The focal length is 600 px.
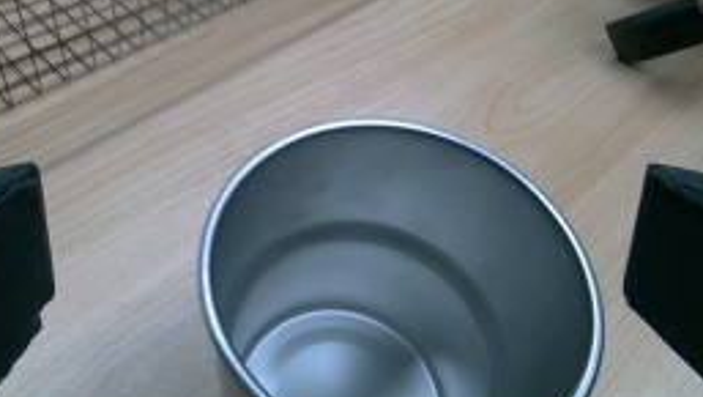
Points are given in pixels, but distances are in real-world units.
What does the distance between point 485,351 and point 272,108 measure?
0.141 metres

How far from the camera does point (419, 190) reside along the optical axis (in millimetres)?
158

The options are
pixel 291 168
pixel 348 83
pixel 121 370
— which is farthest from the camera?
pixel 348 83

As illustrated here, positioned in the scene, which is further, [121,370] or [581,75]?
[581,75]

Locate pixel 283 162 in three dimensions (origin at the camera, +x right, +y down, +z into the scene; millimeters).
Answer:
(-16, -9, 139)

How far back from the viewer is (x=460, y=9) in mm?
327

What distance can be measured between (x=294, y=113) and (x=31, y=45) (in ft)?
0.419

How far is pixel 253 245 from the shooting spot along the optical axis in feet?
0.500

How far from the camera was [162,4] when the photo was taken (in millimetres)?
291

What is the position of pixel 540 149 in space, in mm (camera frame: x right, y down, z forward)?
(81, -22, 270)

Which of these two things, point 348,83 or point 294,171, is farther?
point 348,83

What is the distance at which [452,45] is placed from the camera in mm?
307

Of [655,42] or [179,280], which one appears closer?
[179,280]

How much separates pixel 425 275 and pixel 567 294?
47 millimetres

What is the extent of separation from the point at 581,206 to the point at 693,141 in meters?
0.079

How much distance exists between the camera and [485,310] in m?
0.164

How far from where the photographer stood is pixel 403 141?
5.81 inches

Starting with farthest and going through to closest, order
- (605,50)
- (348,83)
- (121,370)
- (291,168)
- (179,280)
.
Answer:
(605,50), (348,83), (179,280), (121,370), (291,168)

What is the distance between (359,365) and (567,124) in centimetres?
15.9

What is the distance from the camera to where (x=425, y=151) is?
14.9cm

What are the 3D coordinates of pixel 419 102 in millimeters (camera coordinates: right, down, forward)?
(31, -44, 276)

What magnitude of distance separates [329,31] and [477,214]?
0.175 m

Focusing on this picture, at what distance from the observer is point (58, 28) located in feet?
0.876
